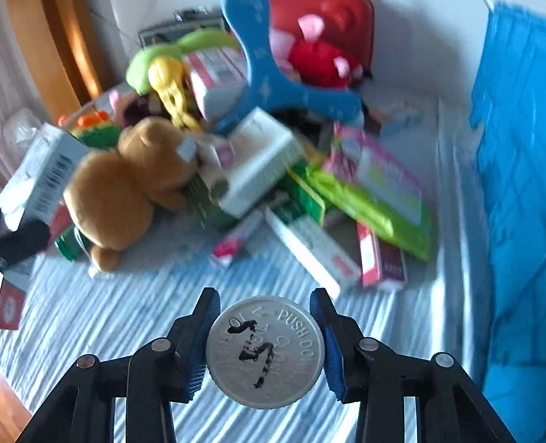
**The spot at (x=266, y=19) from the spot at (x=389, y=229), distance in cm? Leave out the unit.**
25.9

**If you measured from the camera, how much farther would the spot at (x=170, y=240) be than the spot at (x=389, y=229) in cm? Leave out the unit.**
6.0

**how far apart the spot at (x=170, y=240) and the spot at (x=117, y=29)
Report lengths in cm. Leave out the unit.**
83.5

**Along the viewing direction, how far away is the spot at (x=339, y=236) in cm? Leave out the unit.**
28.7

